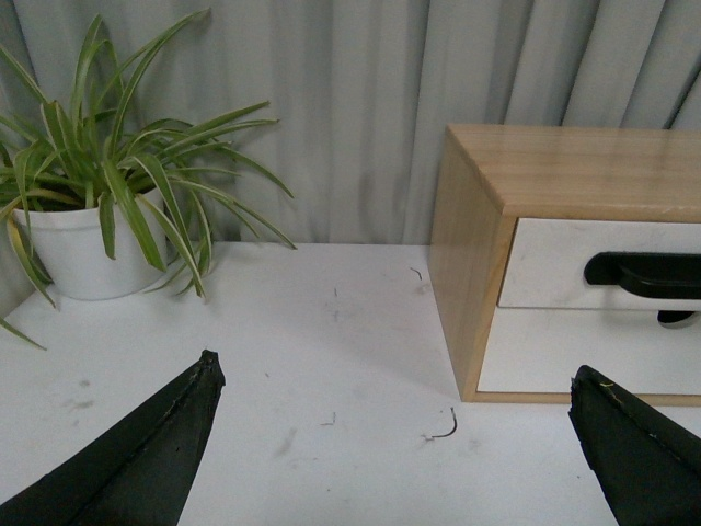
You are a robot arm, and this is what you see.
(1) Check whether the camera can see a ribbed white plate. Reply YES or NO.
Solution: NO
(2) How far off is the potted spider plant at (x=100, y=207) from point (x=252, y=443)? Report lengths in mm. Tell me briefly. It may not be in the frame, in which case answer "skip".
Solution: Looks like 273 millimeters.
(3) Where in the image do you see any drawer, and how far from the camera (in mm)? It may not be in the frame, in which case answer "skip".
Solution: (x=548, y=263), 338 millimeters
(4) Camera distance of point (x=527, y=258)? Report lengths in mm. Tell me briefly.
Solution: Roughly 336 millimeters from the viewpoint.
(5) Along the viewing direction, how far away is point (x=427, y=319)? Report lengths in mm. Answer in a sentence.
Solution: It's about 545 millimeters away.
